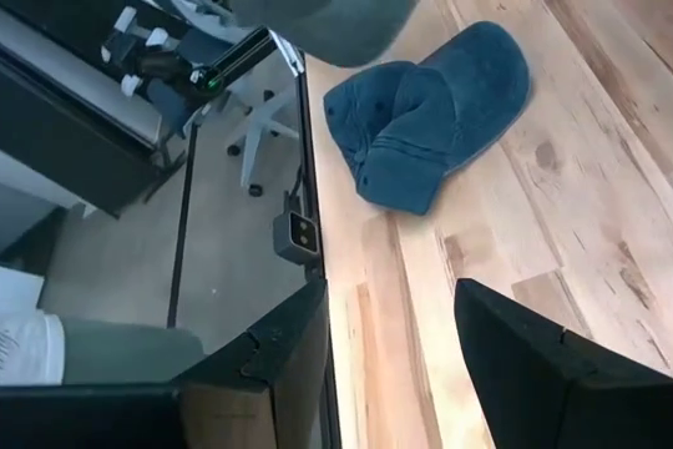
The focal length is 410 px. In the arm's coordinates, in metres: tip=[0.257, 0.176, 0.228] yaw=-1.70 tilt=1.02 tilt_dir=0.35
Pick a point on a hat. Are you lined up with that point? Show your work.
Hat: pixel (416, 114)
Going straight down, the gripper lands at: (582, 385)
Offset right in the image ≈ -0.078 m
Offset up in the image ≈ 0.248 m
Image right, in the arm's axes = (cos(yaw), sin(yaw)) = (cos(-1.70), sin(-1.70)) = (-0.129, -0.992)
Image up, in the arm's axes = (-sin(yaw), cos(yaw)) = (0.992, -0.129)
Move = offset right × image right + offset up × image up = -0.078 × (-0.129, -0.992) + 0.248 × (0.992, -0.129) = (0.256, 0.045) m
Goal = tip + move = (0.257, 0.176) + (0.256, 0.045) = (0.513, 0.221) m
Length of the move = √(0.256² + 0.045²) = 0.260 m
Lined up (within 0.02 m)? 0.260 ≥ 0.02, so no
